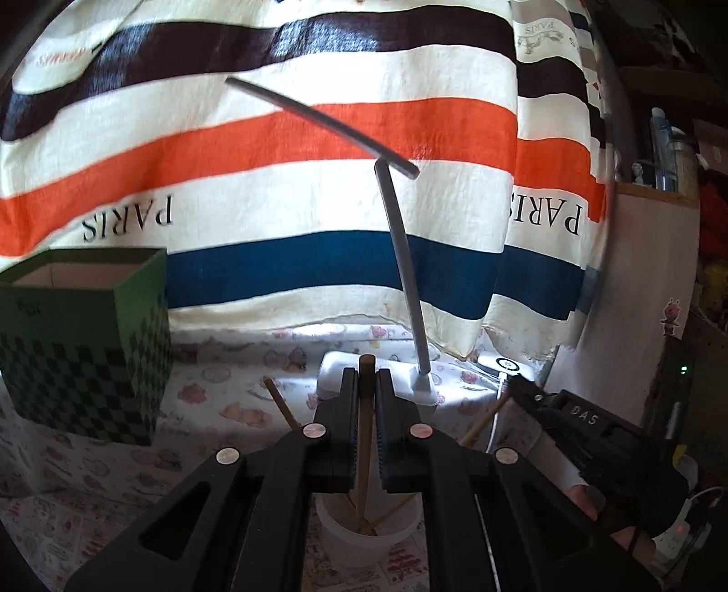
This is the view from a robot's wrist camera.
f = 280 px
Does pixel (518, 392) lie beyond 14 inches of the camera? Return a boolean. False
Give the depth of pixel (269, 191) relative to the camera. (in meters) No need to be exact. It's roughly 0.26 meters from the lens.
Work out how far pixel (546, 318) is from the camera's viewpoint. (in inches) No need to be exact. The camera is 10 inches from pixel (546, 318).
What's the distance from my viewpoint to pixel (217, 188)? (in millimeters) 250 millimeters from the camera.
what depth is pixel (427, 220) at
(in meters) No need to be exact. The depth is 0.25 meters.
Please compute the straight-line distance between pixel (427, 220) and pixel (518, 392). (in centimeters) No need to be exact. Approximately 18 centimeters.
